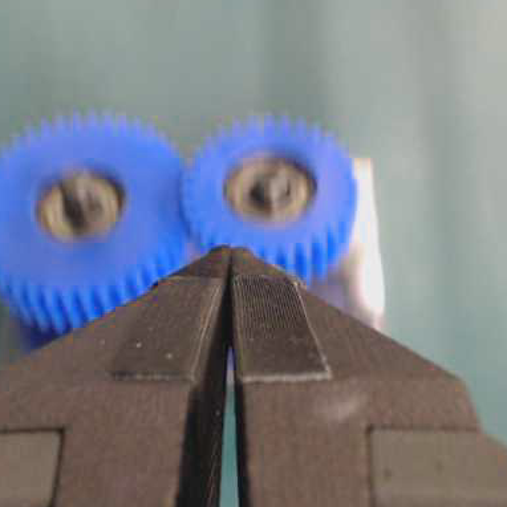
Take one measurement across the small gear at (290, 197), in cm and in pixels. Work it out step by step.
Real size ≈ 5.9 cm
Edge pixels: (191, 168), (353, 216)
Size in pixels = √((353 − 191)² + (216 − 168)²) = 169 px
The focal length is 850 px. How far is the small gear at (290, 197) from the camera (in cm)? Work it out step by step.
Depth = focal length × real size / size in pixels = 850 × 5.9 / 169 = 29.7 cm
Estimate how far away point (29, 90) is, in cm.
41.5
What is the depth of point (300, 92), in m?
0.409
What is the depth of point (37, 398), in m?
0.083
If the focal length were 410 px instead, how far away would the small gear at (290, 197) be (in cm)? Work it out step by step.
Depth = focal length × real size / size in pixels = 410 × 5.9 / 169 = 14.3 cm
